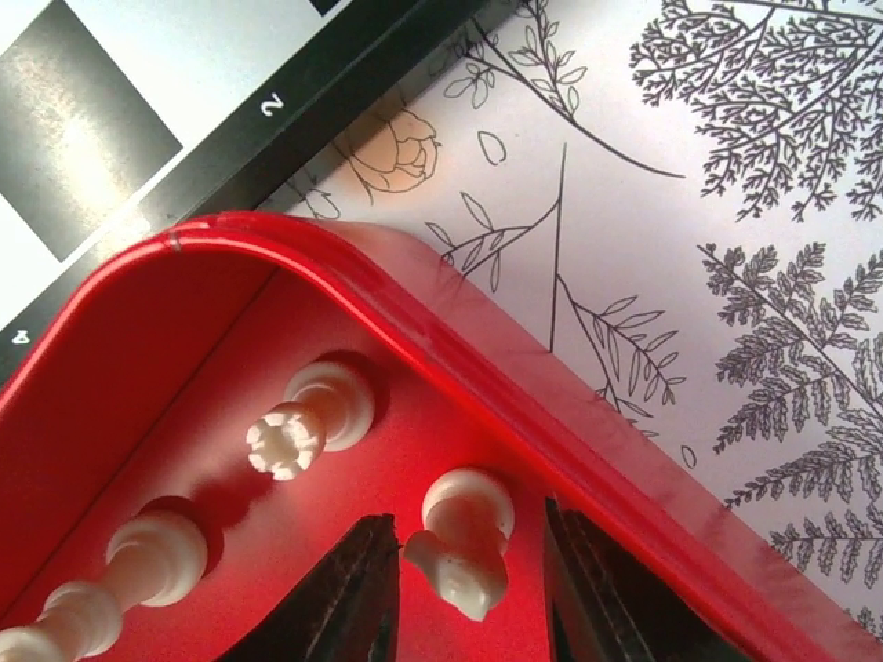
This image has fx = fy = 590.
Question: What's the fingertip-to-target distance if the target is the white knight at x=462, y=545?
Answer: 0.4 cm

